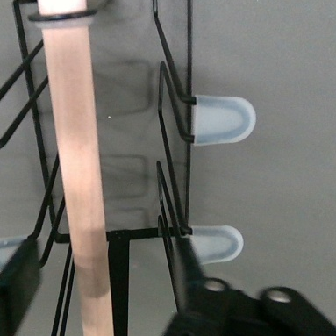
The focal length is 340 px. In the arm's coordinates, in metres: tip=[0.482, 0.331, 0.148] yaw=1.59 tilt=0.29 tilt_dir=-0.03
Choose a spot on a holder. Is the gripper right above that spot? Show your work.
Holder: at (175, 84)
Where the gripper would land: (107, 269)
Error right in the picture: about 0.048 m
Error up in the picture: about 0.057 m
Picture right, in the arm's axes = (cos(yaw), sin(yaw)) = (cos(1.59), sin(1.59)) = (-0.019, 1.000)
Picture up, in the arm's axes = (-sin(yaw), cos(yaw)) = (-1.000, -0.019)
Move = error right * picture right + error up * picture up = 0.048 * (-0.019, 1.000) + 0.057 * (-1.000, -0.019) = (-0.058, 0.047) m
Goal = tip + move = (0.482, 0.331) + (-0.058, 0.047) = (0.424, 0.378) m
Distance to move = sqrt((-0.058)^2 + 0.047^2) = 0.075 m
Lined up (within 0.02 m)? 0.075 >= 0.02, so no
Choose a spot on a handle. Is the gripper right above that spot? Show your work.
Handle: at (73, 145)
Where the gripper would land: (107, 269)
Error right in the picture: about -0.007 m
Error up in the picture: about 0.075 m
Picture right, in the arm's axes = (cos(yaw), sin(yaw)) = (cos(1.59), sin(1.59)) = (-0.019, 1.000)
Picture up, in the arm's axes = (-sin(yaw), cos(yaw)) = (-1.000, -0.019)
Move = error right * picture right + error up * picture up = -0.007 * (-0.019, 1.000) + 0.075 * (-1.000, -0.019) = (-0.075, -0.008) m
Goal = tip + move = (0.482, 0.331) + (-0.075, -0.008) = (0.407, 0.323) m
Distance to move = sqrt((-0.075)^2 + (-0.008)^2) = 0.075 m
Lined up (within 0.02 m)? 0.075 >= 0.02, so no
